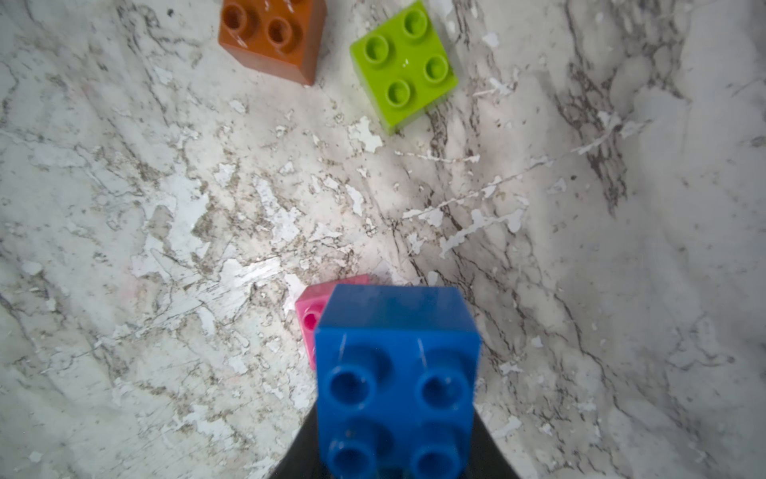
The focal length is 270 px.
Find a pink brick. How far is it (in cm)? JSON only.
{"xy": [317, 298], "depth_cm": 11.7}
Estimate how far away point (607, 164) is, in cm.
12.9
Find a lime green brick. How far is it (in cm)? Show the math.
Position in the image: (405, 74)
Opposite edges: (364, 87), (443, 47)
Apparent size = √((443 − 364)² + (87 − 47)²) = 89 px
Real size ≈ 3.3 cm
Depth = focal length × real size / apparent size = 270 × 3.3 / 89 = 10.0 cm
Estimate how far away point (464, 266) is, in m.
0.14
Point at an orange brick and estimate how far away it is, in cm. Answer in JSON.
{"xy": [269, 32], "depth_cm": 9.7}
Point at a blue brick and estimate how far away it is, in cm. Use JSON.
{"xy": [397, 336], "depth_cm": 5.8}
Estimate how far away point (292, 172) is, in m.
0.13
